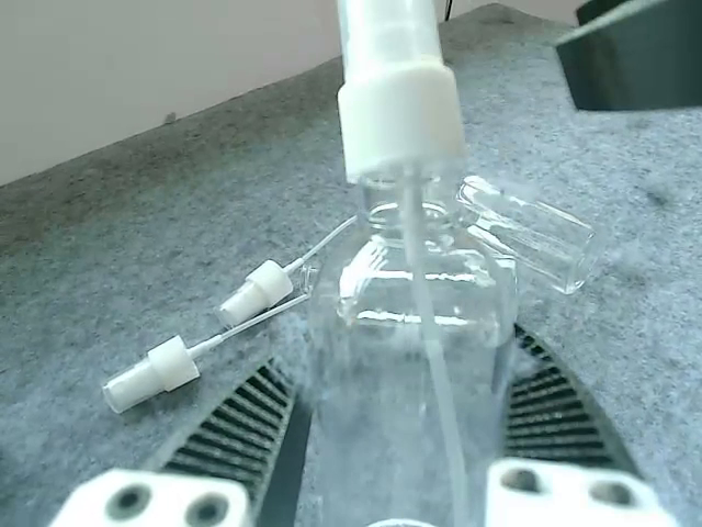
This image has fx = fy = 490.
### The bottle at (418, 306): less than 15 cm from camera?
yes

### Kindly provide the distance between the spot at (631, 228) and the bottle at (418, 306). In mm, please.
about 279 mm

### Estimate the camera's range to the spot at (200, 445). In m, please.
about 0.085 m

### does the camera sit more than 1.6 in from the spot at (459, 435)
yes

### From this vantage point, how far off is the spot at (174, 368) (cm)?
about 23.5 cm

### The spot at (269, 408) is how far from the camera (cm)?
about 9.5 cm

